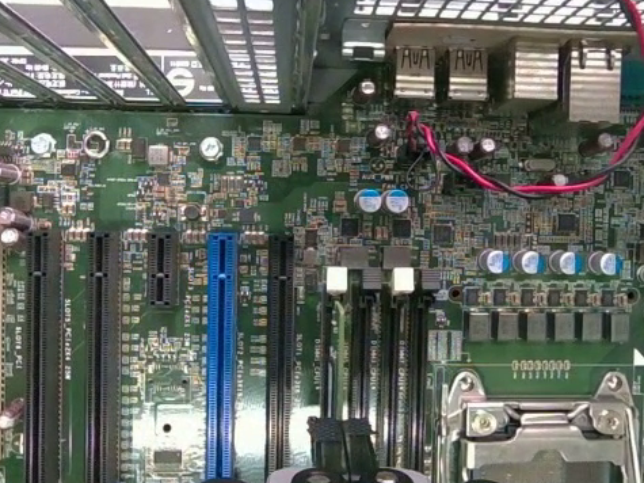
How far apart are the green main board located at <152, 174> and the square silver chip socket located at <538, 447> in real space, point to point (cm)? Approximately 16.9 centimeters
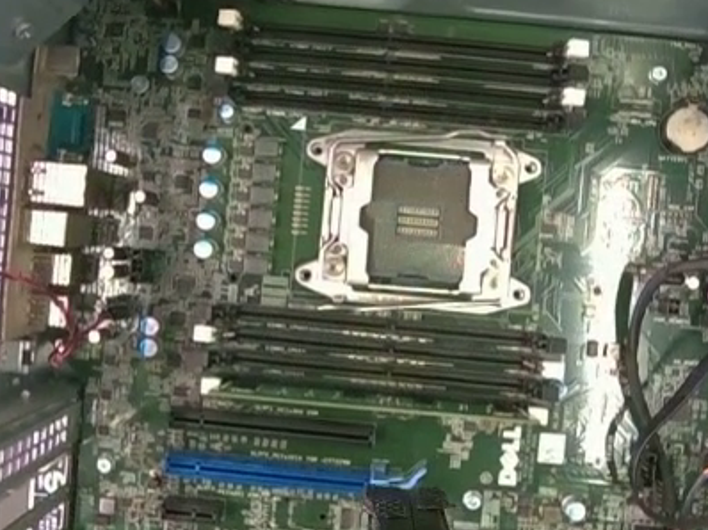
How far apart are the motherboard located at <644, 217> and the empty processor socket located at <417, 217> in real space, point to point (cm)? Approximately 10.2 centimeters
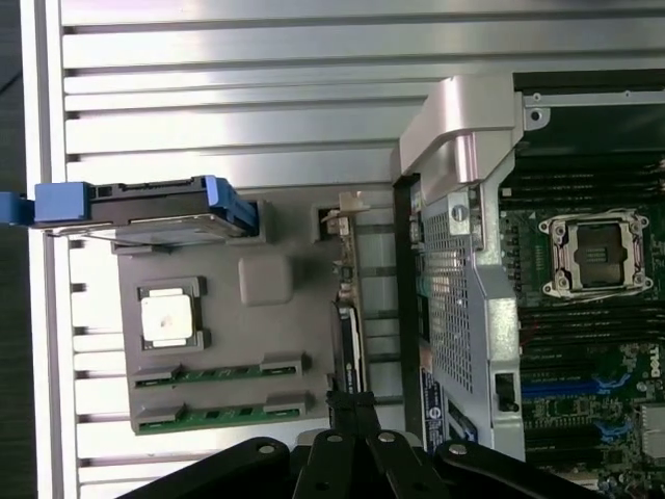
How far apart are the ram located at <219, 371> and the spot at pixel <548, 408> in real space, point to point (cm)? Approximately 29.4 centimeters
